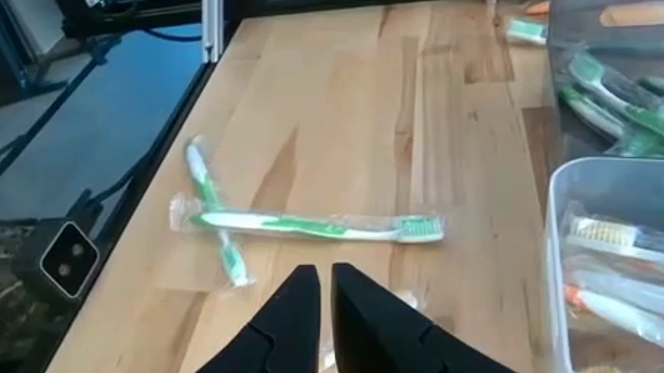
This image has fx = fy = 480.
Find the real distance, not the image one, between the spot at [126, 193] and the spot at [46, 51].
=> ~9.2 feet
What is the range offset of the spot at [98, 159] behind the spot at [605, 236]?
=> ~5.1 feet
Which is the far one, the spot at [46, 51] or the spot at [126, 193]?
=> the spot at [46, 51]
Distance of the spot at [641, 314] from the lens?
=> ~0.8 feet
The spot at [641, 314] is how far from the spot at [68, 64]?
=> ~9.5 feet
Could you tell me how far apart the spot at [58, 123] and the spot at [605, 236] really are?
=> ~7.6 feet
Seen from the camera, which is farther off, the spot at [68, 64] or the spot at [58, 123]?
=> the spot at [68, 64]
